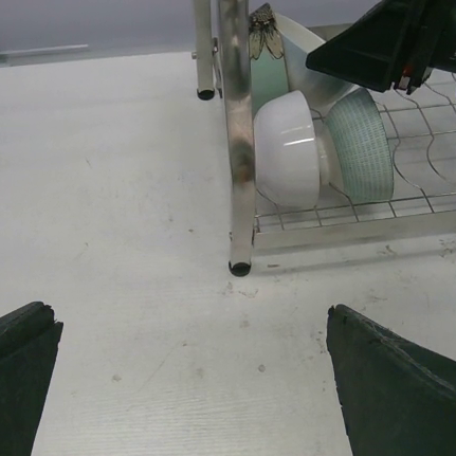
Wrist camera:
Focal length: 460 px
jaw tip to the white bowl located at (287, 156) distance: 280mm.
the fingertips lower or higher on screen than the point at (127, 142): Lower.
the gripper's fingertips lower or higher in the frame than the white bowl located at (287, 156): Lower.
